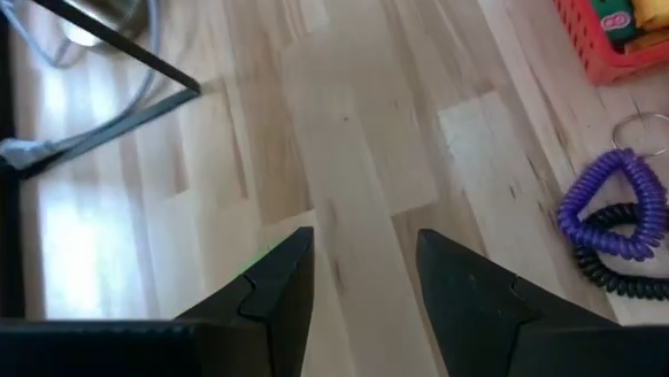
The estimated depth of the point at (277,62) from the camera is 26.3 centimetres.
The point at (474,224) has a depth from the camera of 20.3 centimetres.
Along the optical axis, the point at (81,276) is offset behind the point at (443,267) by 21.1 centimetres.
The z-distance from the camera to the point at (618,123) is 18.6 centimetres.
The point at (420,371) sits 20.1 centimetres from the camera.
